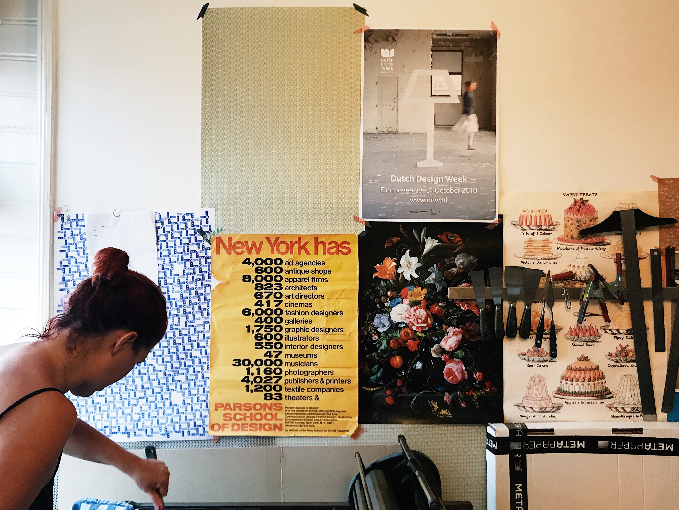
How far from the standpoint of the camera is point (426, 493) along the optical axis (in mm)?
1159

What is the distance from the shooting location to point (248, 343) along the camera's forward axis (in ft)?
5.23

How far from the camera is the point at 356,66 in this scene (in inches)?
62.7

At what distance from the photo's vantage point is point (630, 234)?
1591 millimetres

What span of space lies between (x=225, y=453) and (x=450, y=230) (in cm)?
106

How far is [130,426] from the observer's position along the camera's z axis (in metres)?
1.59

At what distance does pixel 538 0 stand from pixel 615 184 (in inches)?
26.9

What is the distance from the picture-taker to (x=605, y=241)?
161 cm

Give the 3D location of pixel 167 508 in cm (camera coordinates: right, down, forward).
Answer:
(-55, 80, 148)

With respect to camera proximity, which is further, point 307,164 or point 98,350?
point 307,164

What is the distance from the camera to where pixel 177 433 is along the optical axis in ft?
5.22

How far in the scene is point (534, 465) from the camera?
1525 mm

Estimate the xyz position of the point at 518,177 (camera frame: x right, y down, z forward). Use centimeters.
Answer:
(61, -27, 161)

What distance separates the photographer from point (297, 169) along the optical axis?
5.25 feet

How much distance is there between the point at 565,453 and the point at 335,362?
80 centimetres

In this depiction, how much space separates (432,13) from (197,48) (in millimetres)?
815

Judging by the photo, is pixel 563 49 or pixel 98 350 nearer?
pixel 98 350

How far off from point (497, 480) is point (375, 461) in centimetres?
40

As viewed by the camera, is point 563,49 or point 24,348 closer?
point 24,348

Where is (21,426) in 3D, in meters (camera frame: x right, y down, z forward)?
(-0.60, 0.32, 0.88)

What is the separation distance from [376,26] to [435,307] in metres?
0.98
